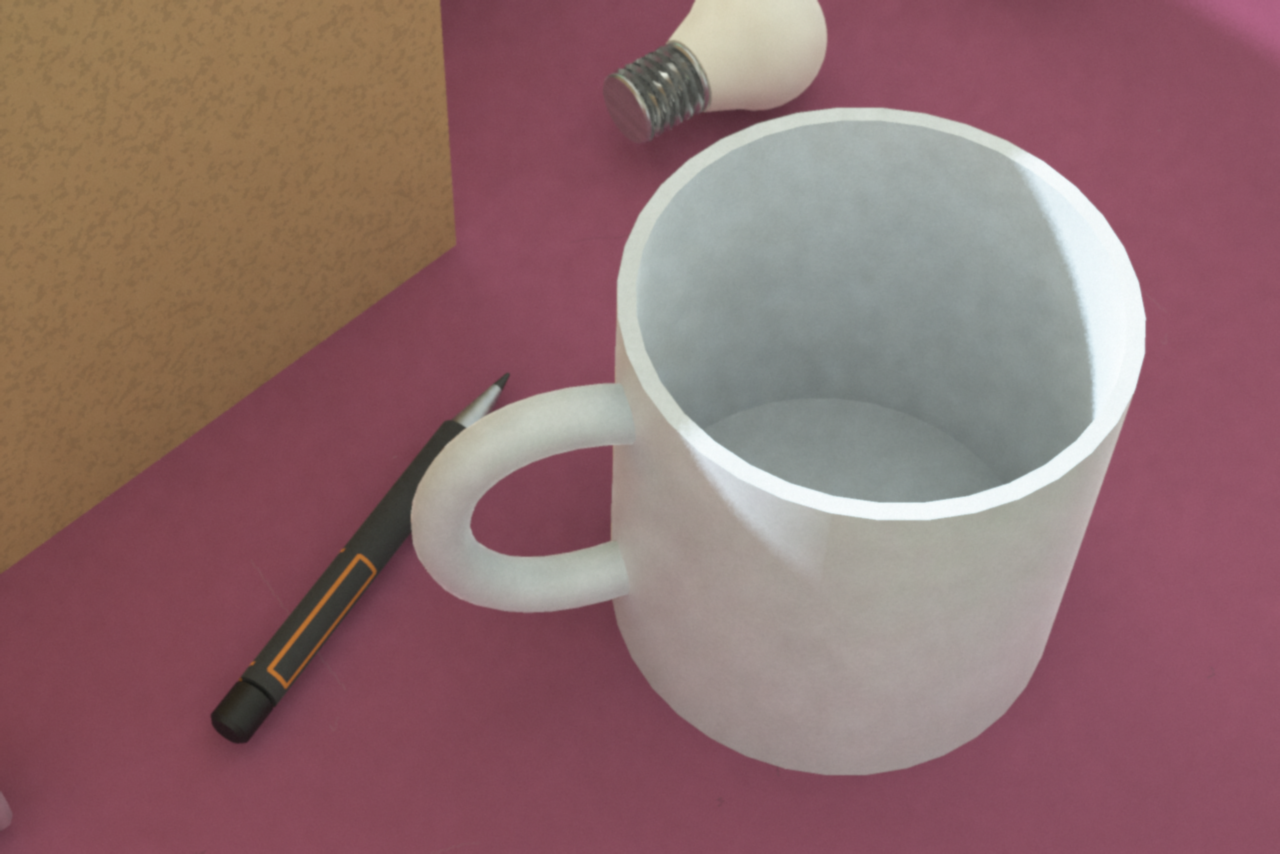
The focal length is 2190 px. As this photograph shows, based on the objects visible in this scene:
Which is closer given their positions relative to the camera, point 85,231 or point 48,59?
point 48,59

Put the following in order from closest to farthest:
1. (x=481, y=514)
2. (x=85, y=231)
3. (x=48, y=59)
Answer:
(x=48, y=59)
(x=85, y=231)
(x=481, y=514)

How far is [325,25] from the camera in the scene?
1.271ft

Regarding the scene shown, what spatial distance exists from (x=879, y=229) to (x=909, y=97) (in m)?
0.106

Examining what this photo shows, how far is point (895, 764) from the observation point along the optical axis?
0.393 meters

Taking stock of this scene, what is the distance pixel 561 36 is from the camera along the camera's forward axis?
502 mm

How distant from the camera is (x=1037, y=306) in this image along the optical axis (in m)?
0.387

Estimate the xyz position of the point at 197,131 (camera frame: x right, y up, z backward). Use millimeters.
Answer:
(-77, 51, -379)

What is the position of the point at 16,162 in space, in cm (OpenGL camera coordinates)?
(-10.0, 4.2, -35.0)

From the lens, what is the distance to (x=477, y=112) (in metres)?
0.487

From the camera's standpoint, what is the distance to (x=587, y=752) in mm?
396

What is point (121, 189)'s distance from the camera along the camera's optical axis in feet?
1.224

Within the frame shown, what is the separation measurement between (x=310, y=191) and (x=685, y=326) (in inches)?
3.03

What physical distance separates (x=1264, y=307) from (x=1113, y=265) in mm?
117

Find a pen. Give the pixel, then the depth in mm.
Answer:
(337, 588), 405 mm

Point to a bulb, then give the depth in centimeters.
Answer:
(720, 65), 46.6 centimeters

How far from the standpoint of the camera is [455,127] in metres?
0.485

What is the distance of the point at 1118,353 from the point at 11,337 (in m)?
0.186

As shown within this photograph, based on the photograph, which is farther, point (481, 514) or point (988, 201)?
point (481, 514)
